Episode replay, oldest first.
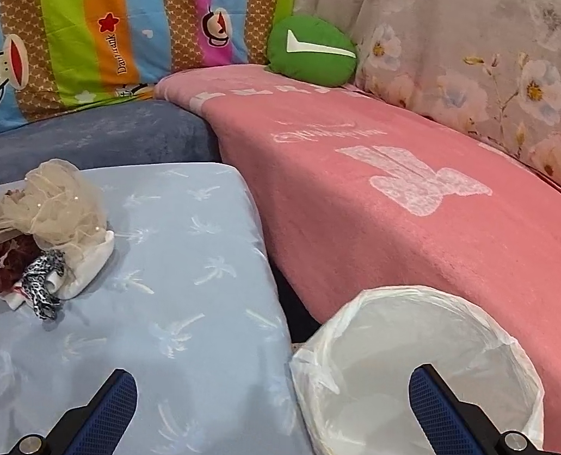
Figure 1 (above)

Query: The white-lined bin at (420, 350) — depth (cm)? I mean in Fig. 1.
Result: 36.4 centimeters
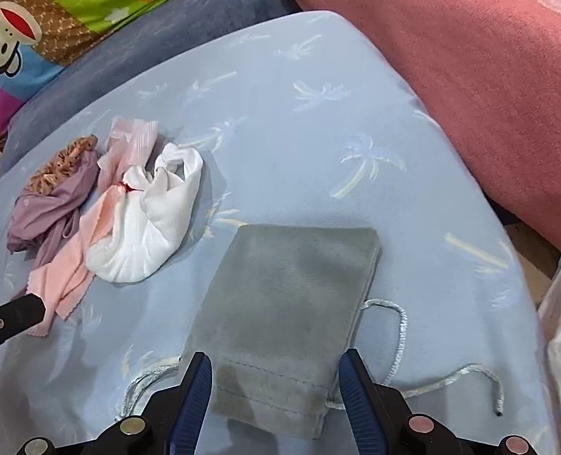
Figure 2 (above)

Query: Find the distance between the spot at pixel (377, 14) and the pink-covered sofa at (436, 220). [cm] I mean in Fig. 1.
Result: 97.8 centimeters
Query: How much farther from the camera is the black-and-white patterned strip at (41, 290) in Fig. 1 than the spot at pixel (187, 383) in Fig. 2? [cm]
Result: 16.1 centimeters
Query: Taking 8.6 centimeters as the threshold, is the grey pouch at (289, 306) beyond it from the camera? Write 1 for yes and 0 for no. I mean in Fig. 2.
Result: 1
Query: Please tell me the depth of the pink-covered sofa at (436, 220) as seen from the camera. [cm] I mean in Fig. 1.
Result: 42.5 centimeters
